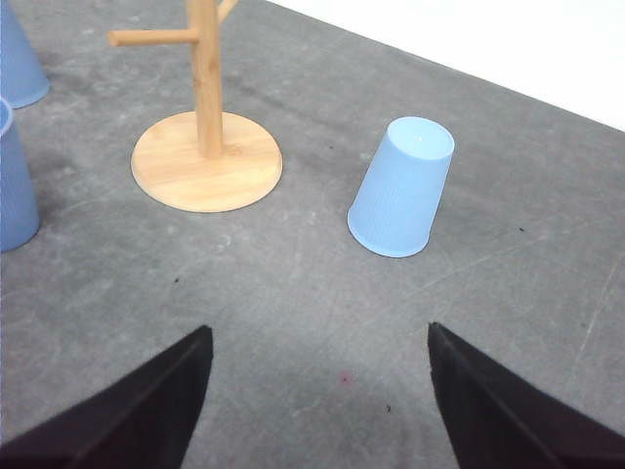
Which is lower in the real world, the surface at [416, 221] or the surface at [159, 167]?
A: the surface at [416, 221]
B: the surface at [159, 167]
B

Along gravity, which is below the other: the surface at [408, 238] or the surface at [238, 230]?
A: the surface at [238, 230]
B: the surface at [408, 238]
A

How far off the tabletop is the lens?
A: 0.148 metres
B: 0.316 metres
B

